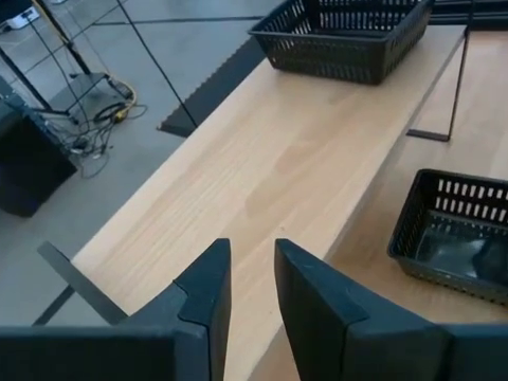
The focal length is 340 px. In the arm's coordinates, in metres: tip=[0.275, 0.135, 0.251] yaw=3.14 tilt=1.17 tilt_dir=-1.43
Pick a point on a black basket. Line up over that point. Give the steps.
Black basket: pixel (474, 239)
Going straight down, the gripper lands at: (308, 372)
Offset right in the image ≈ 0.175 m
Offset up in the image ≈ 0.149 m
Image right, in the arm's axes = (cos(yaw), sin(yaw)) = (cos(3.14), sin(3.14)) = (-1.000, 0.002)
Image up, in the arm's axes = (-sin(yaw), cos(yaw)) = (-0.002, -1.000)
Move = offset right × image right + offset up × image up = 0.175 × (-1.000, 0.002) + 0.149 × (-0.002, -1.000) = (-0.175, -0.149) m
Goal = tip + move = (0.275, 0.135) + (-0.175, -0.149) = (0.100, -0.014) m
Length of the move = √((-0.175)² + (-0.149)²) = 0.230 m
Lined up before moving (within 0.02 m)? 0.230 ≥ 0.02, so no
